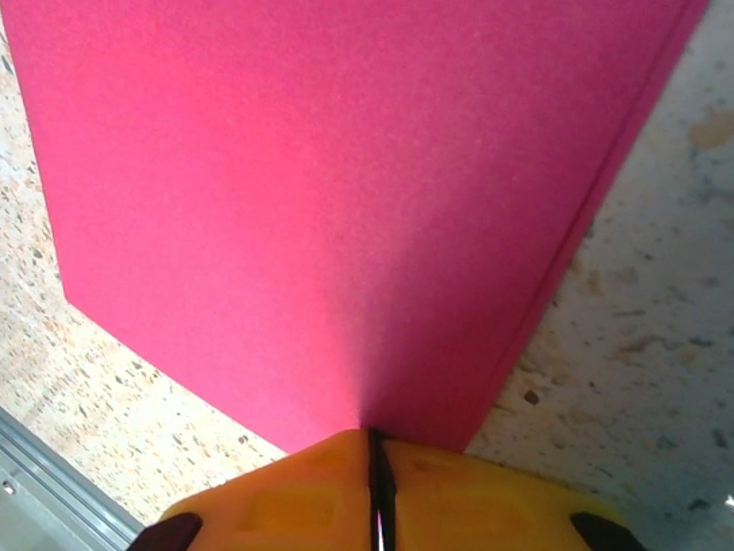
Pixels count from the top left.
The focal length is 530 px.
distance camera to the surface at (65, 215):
4 in.
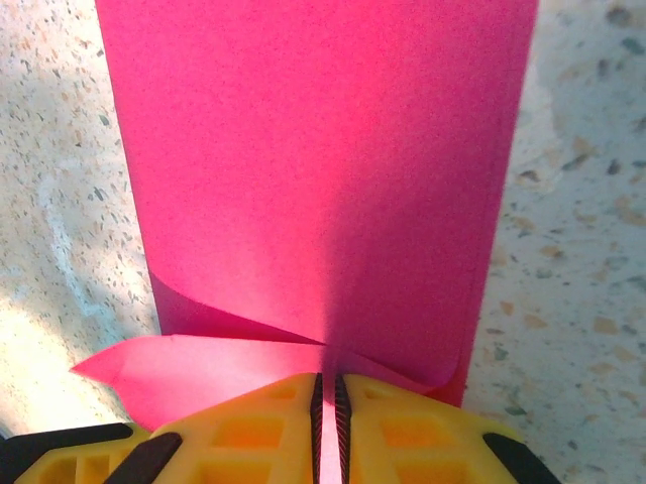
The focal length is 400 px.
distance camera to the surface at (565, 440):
3 in.
